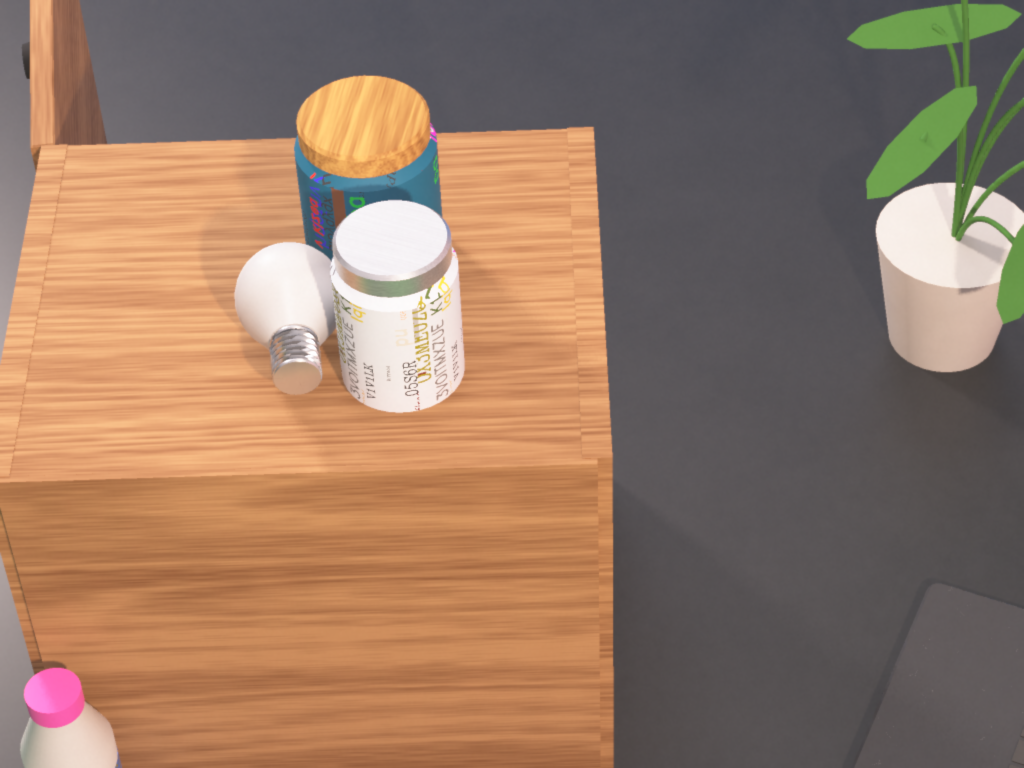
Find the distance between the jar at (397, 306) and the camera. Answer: 1.19 m.
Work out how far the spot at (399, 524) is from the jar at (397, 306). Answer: 0.12 m.
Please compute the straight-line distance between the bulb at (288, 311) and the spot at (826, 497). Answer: 0.48 m.
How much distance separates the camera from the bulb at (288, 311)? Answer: 1.23 m.
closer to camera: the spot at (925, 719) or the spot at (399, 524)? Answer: The spot at (399, 524).
